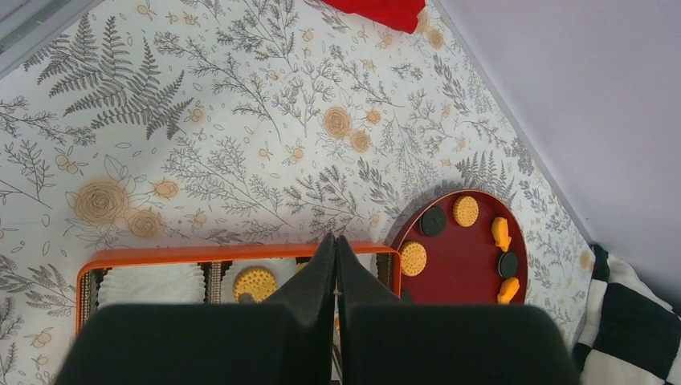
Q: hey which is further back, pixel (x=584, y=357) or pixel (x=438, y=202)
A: pixel (x=584, y=357)
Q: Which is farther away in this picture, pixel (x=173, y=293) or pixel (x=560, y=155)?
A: pixel (x=560, y=155)
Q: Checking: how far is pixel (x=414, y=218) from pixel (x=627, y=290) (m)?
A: 0.57
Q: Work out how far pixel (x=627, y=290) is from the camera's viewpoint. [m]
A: 0.71
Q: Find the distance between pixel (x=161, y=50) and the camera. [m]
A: 0.34
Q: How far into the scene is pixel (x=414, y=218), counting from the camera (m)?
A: 0.47
